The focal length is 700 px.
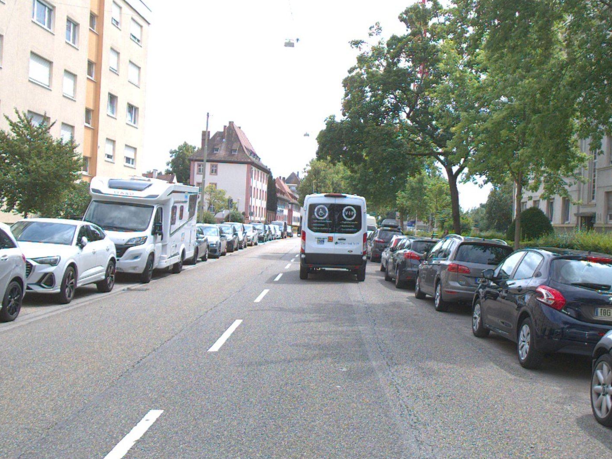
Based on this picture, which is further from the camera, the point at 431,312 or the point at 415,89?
the point at 415,89

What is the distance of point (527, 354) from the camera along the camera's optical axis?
340 inches

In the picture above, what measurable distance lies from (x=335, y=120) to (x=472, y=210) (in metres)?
34.3

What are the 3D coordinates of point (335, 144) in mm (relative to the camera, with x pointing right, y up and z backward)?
(1619, 4401, -38074)

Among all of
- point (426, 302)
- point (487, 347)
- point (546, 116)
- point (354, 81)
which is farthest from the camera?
point (354, 81)

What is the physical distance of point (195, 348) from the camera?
29.6 feet

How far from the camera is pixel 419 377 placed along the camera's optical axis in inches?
286

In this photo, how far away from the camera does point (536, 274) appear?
28.8 ft

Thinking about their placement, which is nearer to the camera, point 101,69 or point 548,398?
point 548,398

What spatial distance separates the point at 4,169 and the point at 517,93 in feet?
64.3

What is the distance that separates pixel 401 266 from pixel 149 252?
7.02 m

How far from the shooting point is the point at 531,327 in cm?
869

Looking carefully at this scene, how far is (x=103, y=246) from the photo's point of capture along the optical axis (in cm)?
1594

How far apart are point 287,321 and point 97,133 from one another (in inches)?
1389

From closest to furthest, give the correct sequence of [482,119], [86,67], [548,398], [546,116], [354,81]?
[548,398]
[546,116]
[482,119]
[354,81]
[86,67]

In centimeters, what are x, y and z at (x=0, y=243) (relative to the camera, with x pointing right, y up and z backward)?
(-467, -21, -1096)

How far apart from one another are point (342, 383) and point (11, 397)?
10.1 feet

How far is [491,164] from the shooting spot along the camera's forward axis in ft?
85.0

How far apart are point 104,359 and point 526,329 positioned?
16.9 ft

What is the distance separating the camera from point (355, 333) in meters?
10.4

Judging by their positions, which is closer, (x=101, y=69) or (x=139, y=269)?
(x=139, y=269)

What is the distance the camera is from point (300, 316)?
12255mm

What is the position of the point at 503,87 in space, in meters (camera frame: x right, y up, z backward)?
(7.27, 5.01, -25.53)
